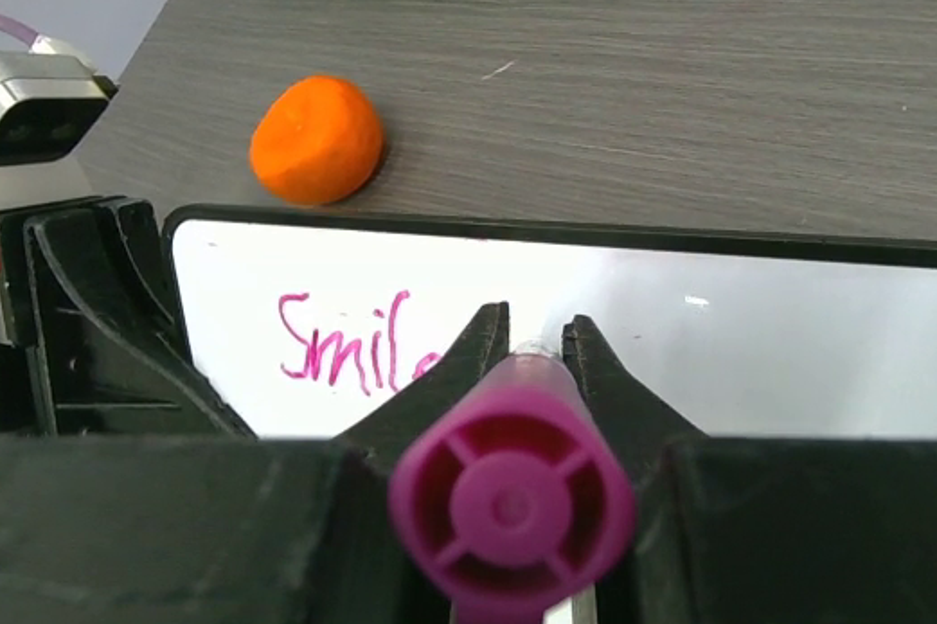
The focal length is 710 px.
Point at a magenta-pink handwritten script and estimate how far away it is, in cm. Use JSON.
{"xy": [374, 365], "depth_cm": 24.0}
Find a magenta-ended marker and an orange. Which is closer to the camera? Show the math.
Magenta-ended marker: pixel (511, 495), depth ≈ 4.7 cm
Orange: pixel (319, 141), depth ≈ 40.8 cm
Compare the depths: 4.7 < 40.8
Closer to the camera: magenta-ended marker
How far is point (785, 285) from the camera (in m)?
0.17
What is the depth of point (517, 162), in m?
0.41
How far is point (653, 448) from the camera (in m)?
0.08
